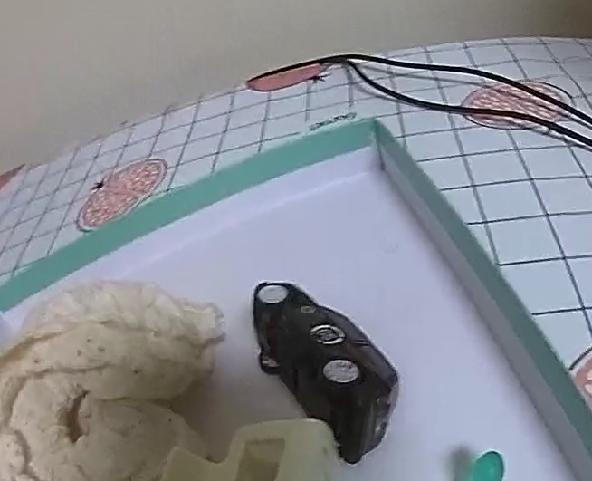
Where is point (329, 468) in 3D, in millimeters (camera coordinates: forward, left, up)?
(151, -9, -65)

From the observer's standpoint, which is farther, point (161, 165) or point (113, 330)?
point (161, 165)

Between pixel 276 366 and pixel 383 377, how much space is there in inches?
2.13

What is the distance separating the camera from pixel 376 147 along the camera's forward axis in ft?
0.949

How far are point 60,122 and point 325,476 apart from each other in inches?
18.55

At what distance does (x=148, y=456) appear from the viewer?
16.2 cm

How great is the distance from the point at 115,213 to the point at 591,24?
16.03 inches

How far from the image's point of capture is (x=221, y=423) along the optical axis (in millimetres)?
203

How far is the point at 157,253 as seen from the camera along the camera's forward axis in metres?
0.294

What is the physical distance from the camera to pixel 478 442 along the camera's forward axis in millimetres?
167

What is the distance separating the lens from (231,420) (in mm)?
202

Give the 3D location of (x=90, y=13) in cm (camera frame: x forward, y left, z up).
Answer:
(44.7, 18.4, 21.4)

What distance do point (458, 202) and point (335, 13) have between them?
259 millimetres

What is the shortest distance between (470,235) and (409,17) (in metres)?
0.312

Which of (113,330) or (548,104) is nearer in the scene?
(113,330)

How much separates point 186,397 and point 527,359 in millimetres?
132

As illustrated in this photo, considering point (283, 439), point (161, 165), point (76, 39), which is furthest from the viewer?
point (76, 39)

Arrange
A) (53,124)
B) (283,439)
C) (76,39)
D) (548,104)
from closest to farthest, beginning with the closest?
(283,439) < (548,104) < (76,39) < (53,124)

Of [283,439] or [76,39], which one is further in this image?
[76,39]

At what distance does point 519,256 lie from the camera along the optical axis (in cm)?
22.7

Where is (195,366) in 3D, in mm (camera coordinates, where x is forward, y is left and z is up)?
(200, 37, -44)

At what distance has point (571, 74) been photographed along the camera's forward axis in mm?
343

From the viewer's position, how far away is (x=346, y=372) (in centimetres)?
16.3
